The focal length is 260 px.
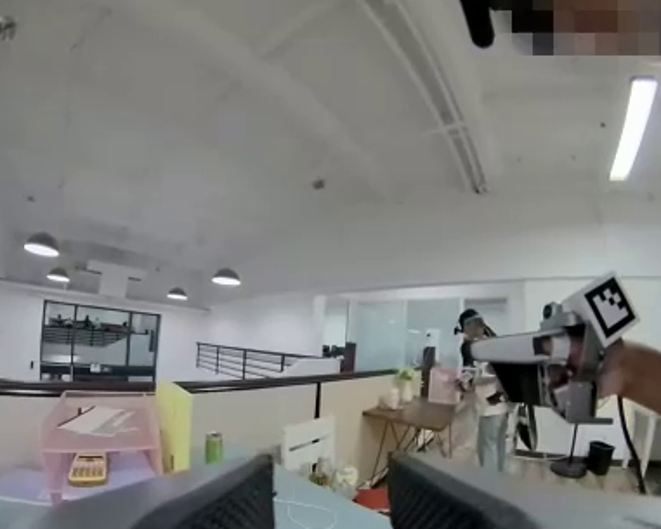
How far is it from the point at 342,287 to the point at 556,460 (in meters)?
3.94

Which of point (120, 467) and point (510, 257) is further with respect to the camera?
point (510, 257)

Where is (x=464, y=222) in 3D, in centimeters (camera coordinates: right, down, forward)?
(187.6, -64.7, 355.1)

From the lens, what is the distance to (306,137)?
3.21 m

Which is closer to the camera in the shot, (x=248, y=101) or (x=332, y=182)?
(x=248, y=101)

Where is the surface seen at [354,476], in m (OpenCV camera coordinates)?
(0.124, 1.047, 1.024)

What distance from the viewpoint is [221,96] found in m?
2.57

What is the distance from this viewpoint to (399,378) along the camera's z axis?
7.086 ft

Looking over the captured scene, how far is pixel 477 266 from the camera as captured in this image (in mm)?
3281

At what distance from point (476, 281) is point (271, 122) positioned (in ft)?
10.54

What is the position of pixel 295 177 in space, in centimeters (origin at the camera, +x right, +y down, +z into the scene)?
(-51.6, -132.0, 398.6)

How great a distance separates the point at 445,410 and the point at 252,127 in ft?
11.91

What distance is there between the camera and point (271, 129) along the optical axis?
3.08 m

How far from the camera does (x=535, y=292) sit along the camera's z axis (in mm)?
2828

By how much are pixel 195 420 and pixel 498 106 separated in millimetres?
3411

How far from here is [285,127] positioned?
10.032 feet

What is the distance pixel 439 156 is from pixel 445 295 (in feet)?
9.84

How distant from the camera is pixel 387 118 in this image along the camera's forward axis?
2.84 m

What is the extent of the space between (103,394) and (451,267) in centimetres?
378.2

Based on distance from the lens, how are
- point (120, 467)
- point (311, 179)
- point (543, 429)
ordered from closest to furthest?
point (120, 467), point (543, 429), point (311, 179)

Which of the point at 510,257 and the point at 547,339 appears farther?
the point at 510,257

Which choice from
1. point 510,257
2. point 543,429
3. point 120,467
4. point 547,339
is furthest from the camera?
point 510,257

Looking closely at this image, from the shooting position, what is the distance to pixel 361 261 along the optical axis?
4377mm
